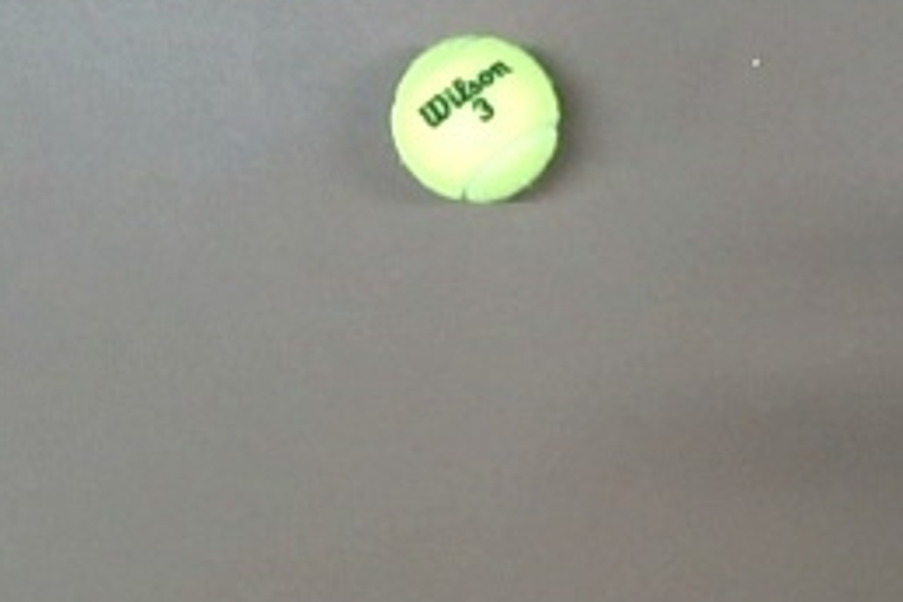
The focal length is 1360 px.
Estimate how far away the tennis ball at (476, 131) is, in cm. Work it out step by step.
Real size ~ 6.6 cm
Edges: (476, 36), (476, 201)
Apparent size = 201 - 36 = 165 px
Distance = focal length * real size / apparent size = 1360 * 6.6 / 165 = 54.4 cm
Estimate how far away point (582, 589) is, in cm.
61.8
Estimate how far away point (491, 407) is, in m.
0.610
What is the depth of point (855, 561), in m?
0.615
